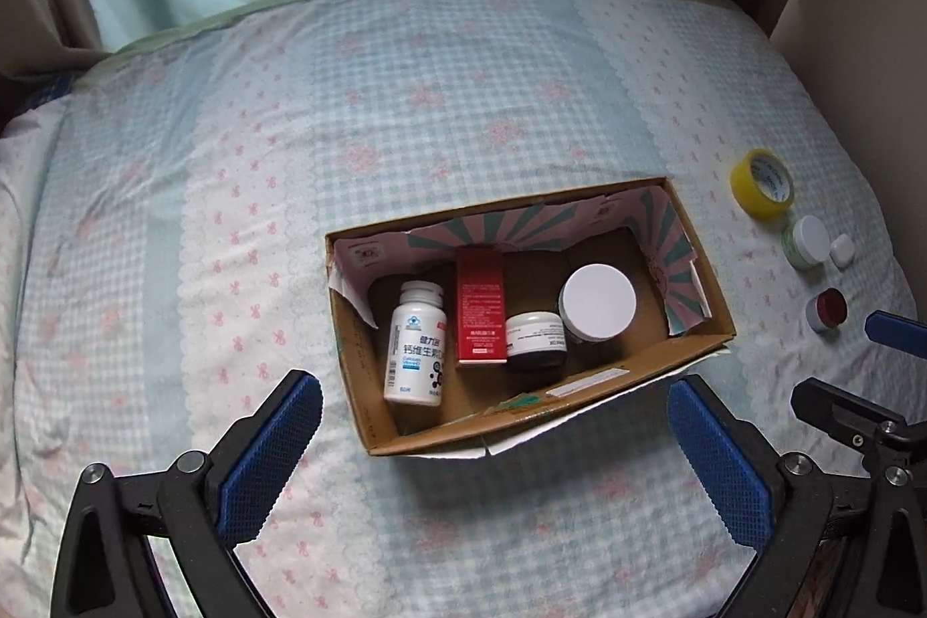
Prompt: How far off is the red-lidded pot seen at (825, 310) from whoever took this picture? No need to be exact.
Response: It's 41 cm away.

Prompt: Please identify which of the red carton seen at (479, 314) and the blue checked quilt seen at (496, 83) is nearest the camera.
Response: The red carton is in front.

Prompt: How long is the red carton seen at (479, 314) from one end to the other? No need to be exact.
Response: 10 cm end to end.

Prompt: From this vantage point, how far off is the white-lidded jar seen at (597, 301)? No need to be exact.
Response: I'd estimate 36 cm.

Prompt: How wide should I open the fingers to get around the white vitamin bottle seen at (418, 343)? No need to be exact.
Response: That'd be about 5 cm.

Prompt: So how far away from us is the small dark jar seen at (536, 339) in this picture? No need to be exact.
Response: Looks like 34 cm.

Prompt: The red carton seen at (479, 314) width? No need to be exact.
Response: It measures about 4 cm.

